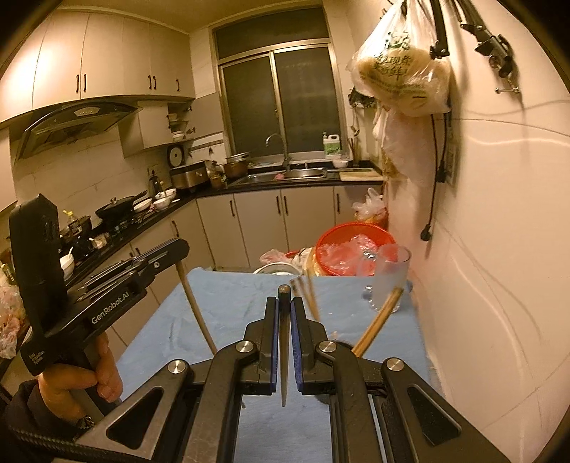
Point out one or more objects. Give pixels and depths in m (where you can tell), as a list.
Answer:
- blue cloth [232, 303]: 0.569 m
- clear glass [390, 281]
- white wall [499, 249]

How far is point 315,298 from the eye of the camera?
1.788 ft

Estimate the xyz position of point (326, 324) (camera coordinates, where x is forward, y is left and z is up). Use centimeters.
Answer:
(46.7, -10.4, -17.7)

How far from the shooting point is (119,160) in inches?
52.80

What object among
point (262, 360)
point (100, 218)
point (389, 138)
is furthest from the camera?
point (100, 218)

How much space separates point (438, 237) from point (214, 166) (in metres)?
1.853

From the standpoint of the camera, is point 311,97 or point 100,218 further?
point 311,97

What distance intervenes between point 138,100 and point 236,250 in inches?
60.58

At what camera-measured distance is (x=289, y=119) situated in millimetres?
1775

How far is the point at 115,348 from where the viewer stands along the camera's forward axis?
0.856 metres

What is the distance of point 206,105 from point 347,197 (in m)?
1.620

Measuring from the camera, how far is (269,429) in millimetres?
270

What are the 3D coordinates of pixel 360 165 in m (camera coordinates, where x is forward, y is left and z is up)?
(1.650, -0.663, 0.671)

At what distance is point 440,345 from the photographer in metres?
0.434

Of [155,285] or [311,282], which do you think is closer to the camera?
[311,282]

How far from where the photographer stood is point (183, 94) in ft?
4.982

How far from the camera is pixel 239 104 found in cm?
178.0

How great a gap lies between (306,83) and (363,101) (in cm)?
56.8
